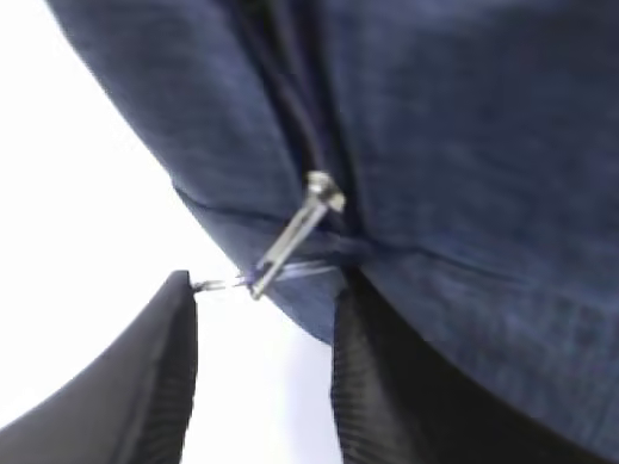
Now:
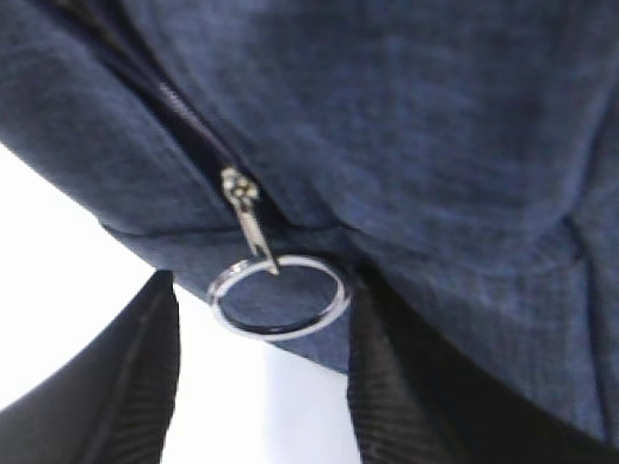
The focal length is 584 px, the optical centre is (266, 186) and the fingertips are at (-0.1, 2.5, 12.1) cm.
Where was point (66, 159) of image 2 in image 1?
[161, 118]
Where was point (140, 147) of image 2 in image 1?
[238, 123]
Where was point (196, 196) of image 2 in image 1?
[279, 185]
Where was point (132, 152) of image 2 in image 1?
[229, 126]
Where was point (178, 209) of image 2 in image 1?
[256, 193]
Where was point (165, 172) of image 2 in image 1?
[255, 154]
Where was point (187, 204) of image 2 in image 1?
[267, 191]
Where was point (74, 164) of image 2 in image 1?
[167, 125]
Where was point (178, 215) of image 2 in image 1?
[254, 198]
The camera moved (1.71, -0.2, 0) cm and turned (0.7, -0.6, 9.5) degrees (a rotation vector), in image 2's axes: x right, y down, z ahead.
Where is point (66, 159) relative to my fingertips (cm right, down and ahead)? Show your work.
Match in image 1: (161, 118)
Lens distortion: small
With the camera's turn undone = (161, 118) rotated by (-0.7, 0.6, -9.5) degrees = (158, 143)
Shift in x = 158 - 66 = 92 px
Pixels from centre = 158 - 266 = -108 px
Depth = (focal length × move right - pixels from centre × move ahead) / shift = (584 × 1.71 - (-108) × 0) / 92 = (998.64 - 0) / 92 = 998.64 / 92 = 10.9 cm
Right of the camera = (x - centre x) × depth / focal length = (66 - 266) × 10.9 / 584 = -3.7 cm
Down from the camera = (y - centre y) × depth / focal length = (159 - 186) × 10.9 / 584 = -0.5 cm
From the fingertips = (right, down, depth) - fingertips = (-3.7, -0.5, 10.9) - (-0.1, 2.5, 12.1) = (-3.6, -3.0, -1.2) cm
Between the fingers? no
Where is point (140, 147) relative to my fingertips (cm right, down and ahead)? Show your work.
Match in image 1: (238, 123)
Lens distortion: small
With the camera's turn undone = (238, 123) rotated by (-0.7, 0.6, -9.5) degrees = (235, 135)
Shift in x = 235 - 140 = 95 px
Pixels from centre = 235 - 266 = -31 px
Depth = (focal length × move right - pixels from centre × move ahead) / shift = (584 × 1.71 - (-31) × 0) / 95 = (998.64 - 0) / 95 = 998.64 / 95 = 10.5 cm
Right of the camera = (x - centre x) × depth / focal length = (140 - 266) × 10.5 / 584 = -2.3 cm
Down from the camera = (y - centre y) × depth / focal length = (147 - 186) × 10.5 / 584 = -0.7 cm
From the fingertips = (right, down, depth) - fingertips = (-2.3, -0.7, 10.5) - (-0.1, 2.5, 12.1) = (-2.2, -3.2, -1.6) cm
Between the fingers? no
